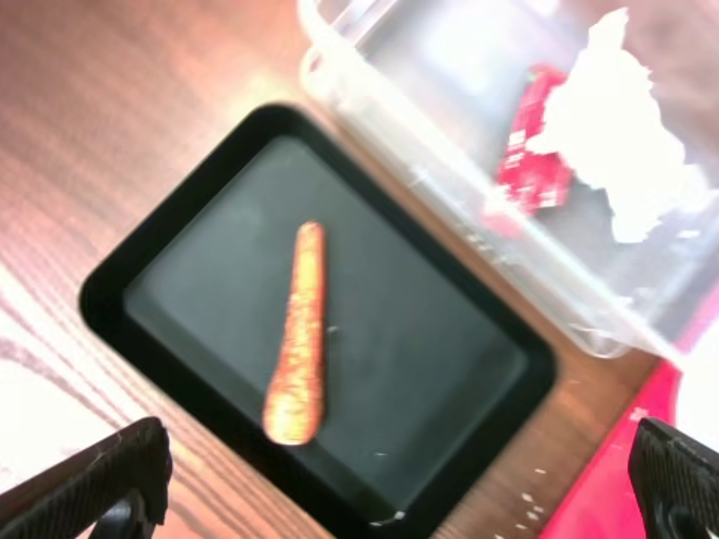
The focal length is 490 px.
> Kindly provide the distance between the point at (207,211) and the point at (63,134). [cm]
10.6
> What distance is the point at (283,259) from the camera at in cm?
34.7
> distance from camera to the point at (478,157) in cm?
35.3
